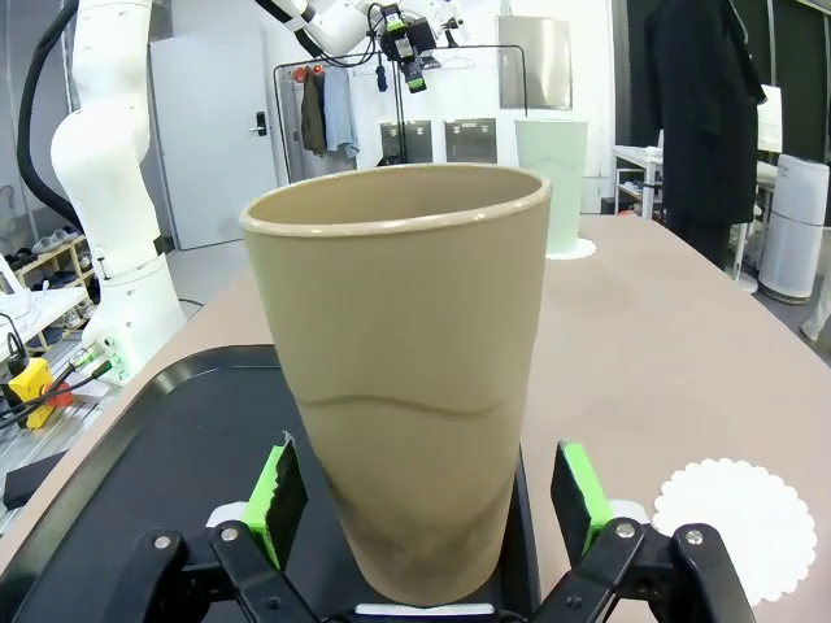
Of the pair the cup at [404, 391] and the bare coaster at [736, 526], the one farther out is the bare coaster.
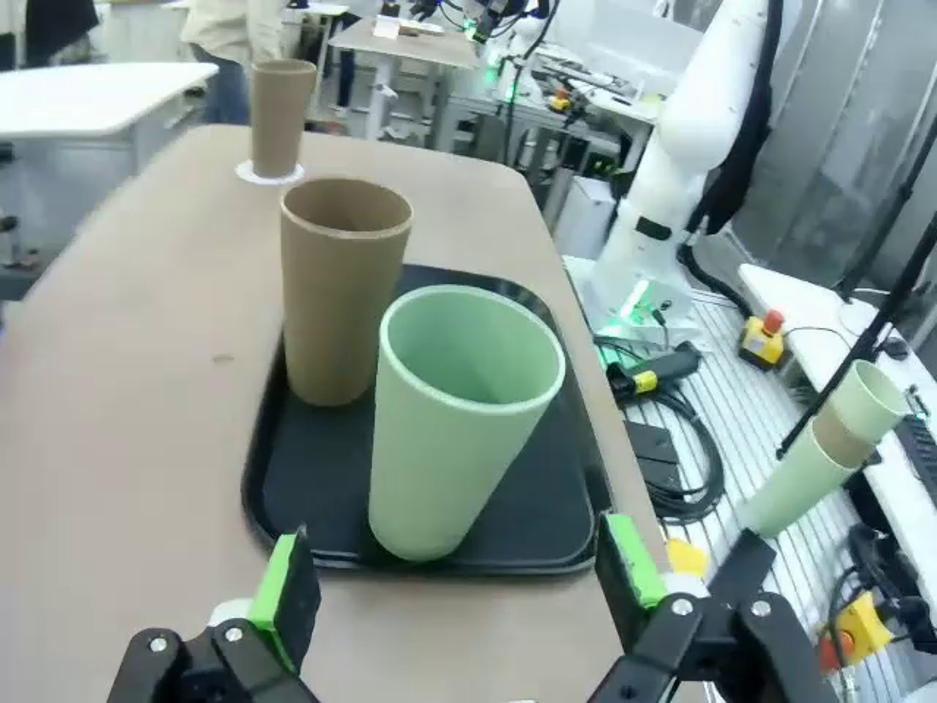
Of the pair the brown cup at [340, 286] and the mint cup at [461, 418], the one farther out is the brown cup.
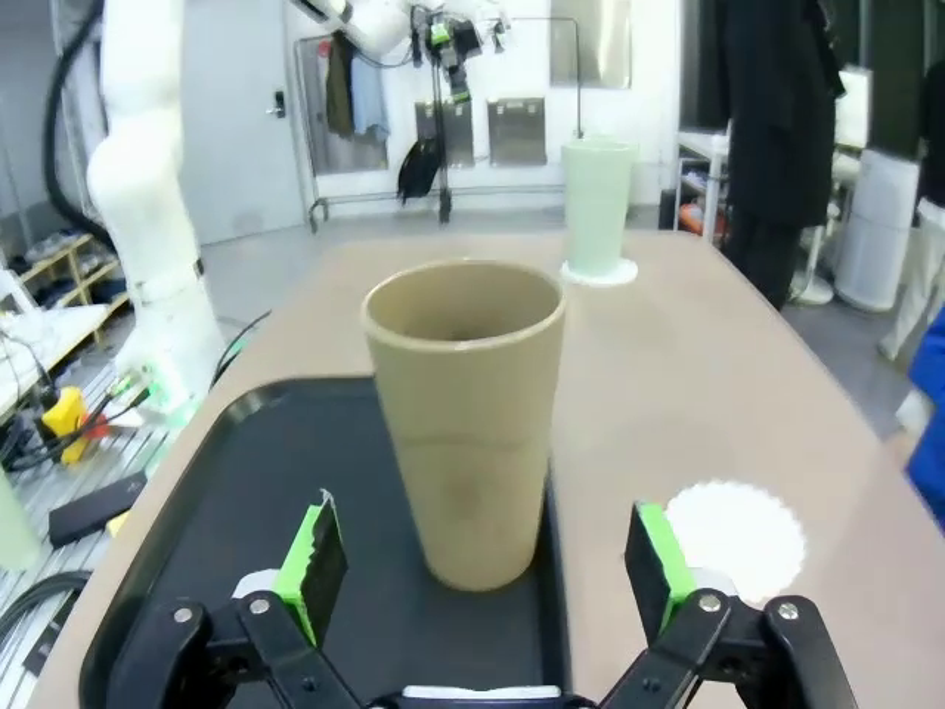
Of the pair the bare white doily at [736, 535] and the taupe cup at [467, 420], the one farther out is the bare white doily.
